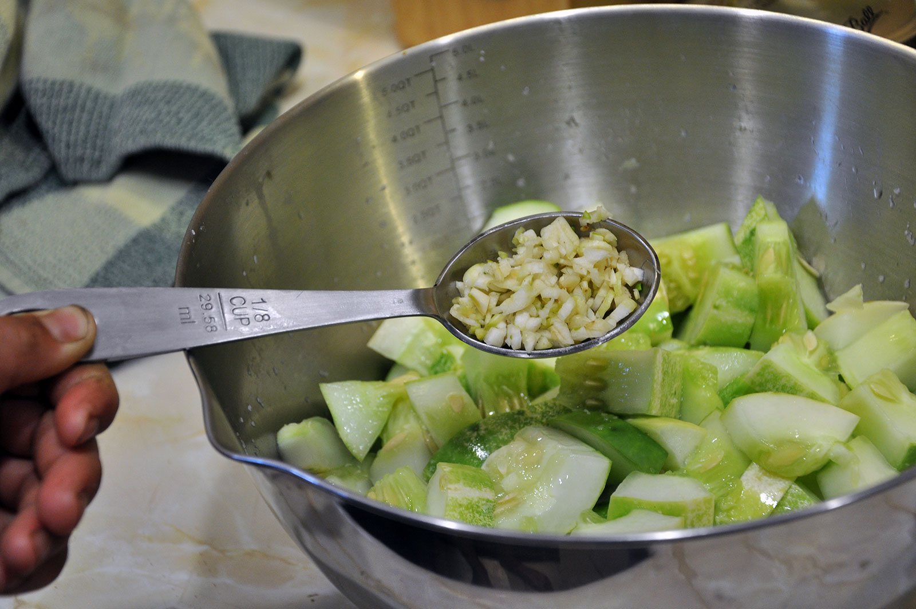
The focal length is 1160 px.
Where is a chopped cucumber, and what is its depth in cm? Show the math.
Location: (786, 430)
Edges: (722, 421), (848, 437)
Size in pixels = √((848 − 722)² + (437 − 421)²) = 127 px
Actual size ≈ 3.6 cm
Depth = focal length × actual size ÷ size in pixels = 1160 × 3.6 ÷ 127 = 32.9 cm
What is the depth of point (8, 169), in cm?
48.7
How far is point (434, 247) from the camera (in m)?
0.410
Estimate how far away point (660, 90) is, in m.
0.393
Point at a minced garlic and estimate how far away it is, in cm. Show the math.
Location: (549, 288)
Edges: (453, 314), (641, 270)
Size in pixels = √((641 − 453)² + (314 − 270)²) = 193 px
Actual size ≈ 5.7 cm
Depth = focal length × actual size ÷ size in pixels = 1160 × 5.7 ÷ 193 = 34.3 cm
